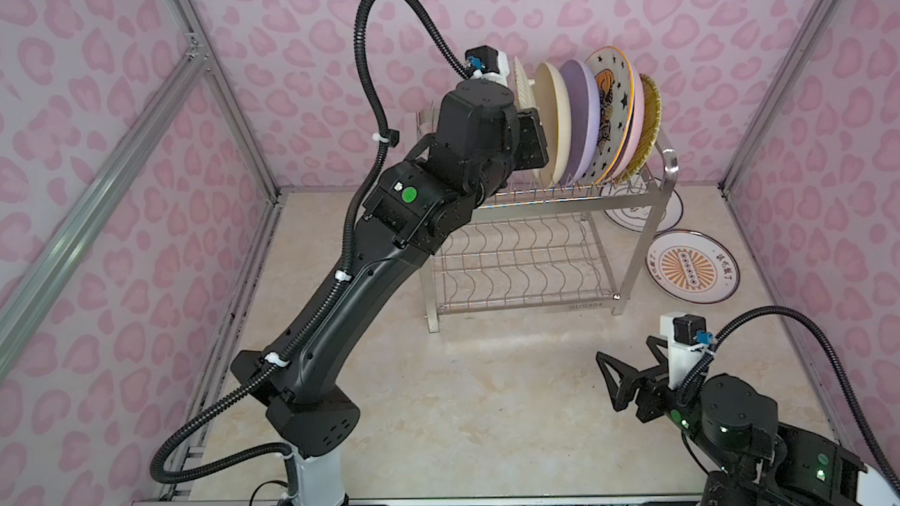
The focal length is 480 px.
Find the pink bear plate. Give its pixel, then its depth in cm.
(638, 126), 67.7 cm
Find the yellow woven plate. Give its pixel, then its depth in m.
(656, 101), 0.701 m
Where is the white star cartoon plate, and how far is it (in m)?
(612, 64), 0.729 m
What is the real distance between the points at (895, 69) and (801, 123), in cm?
21.8
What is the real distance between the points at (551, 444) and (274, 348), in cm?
56.9
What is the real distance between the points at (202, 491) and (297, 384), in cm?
54.7
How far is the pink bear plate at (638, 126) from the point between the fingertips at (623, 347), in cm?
32.0
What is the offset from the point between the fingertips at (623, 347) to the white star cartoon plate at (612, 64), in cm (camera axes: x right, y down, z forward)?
-0.9, -42.5, 2.5
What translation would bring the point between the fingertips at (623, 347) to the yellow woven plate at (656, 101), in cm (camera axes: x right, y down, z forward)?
4.8, -36.1, -0.3
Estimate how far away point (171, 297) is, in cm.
89.1
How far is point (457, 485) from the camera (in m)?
0.799
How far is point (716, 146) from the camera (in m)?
1.179
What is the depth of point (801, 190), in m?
1.011
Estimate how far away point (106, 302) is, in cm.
74.1
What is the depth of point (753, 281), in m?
1.054
